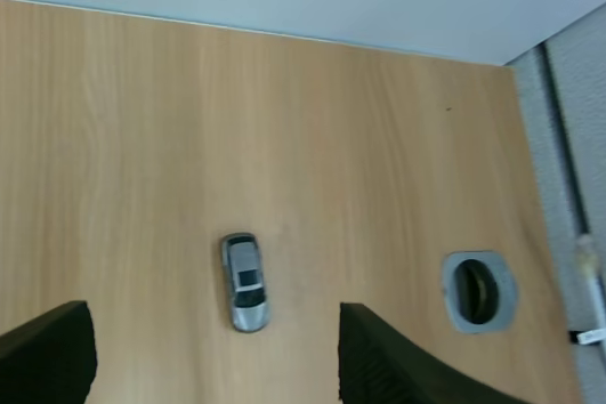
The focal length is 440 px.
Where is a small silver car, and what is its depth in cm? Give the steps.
Position in the image: (247, 301)
Endpoints: (236, 233), (253, 331)
Apparent span = sqrt((253 - 236)^2 + (331 - 233)^2) = 99 px
True span ≈ 6.7 cm
Depth = focal length * true span / apparent span = 440 * 6.7 / 99 = 29.8 cm
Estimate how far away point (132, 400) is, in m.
0.277
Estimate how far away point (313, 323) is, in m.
0.328
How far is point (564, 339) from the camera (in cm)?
40.3
